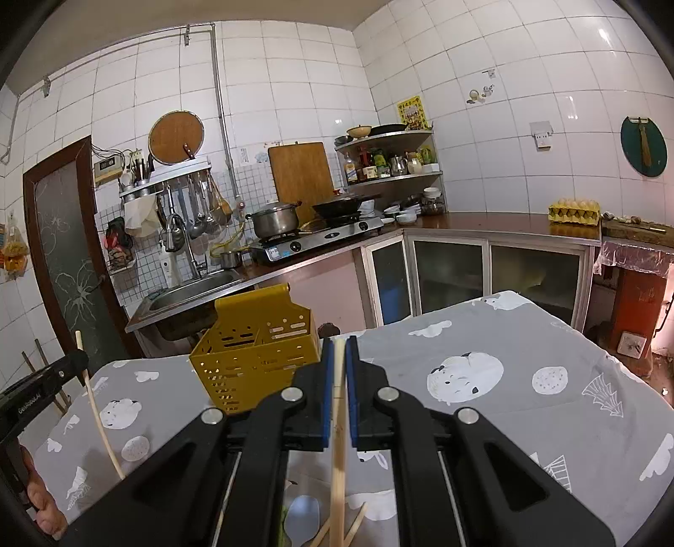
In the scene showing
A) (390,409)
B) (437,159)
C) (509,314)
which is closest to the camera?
(390,409)

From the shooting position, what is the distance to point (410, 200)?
1965mm

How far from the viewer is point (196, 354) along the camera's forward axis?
27.5cm

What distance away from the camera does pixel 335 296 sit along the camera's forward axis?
1.396 m

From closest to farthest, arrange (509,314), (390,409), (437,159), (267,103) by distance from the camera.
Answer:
(390,409) < (509,314) < (267,103) < (437,159)

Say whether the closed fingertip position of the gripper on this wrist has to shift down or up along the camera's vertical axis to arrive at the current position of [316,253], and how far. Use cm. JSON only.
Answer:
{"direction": "up", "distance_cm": 14.8}

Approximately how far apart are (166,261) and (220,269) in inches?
13.72

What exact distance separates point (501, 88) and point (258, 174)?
1.721 m

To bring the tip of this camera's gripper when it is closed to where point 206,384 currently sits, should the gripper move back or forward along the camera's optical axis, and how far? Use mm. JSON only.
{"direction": "forward", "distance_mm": 142}

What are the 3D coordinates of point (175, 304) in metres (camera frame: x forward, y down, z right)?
(0.940, 0.121, -0.689)

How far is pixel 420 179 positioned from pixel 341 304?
3.952ft

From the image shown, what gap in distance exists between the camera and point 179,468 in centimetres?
4.1

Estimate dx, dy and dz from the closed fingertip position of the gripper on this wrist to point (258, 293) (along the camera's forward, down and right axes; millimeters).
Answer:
(201, -14, -107)

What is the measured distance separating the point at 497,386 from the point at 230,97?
198.9cm

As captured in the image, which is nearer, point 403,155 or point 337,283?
point 337,283

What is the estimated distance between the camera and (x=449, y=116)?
1481 mm

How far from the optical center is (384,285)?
4.963 ft

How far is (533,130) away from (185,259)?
2.267m

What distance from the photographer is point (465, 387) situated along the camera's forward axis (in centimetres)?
29.1

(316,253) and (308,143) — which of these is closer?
(316,253)

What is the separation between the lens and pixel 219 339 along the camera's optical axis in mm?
332

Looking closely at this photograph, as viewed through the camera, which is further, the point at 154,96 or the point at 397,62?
the point at 397,62

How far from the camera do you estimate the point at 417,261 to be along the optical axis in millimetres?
1533

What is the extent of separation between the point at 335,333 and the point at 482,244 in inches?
35.85

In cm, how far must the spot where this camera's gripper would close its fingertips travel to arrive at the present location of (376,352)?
30.6

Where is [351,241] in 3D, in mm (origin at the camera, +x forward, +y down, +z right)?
(1374, -186, 68)

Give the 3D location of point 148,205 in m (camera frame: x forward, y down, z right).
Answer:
(1.117, -0.394, -1.047)
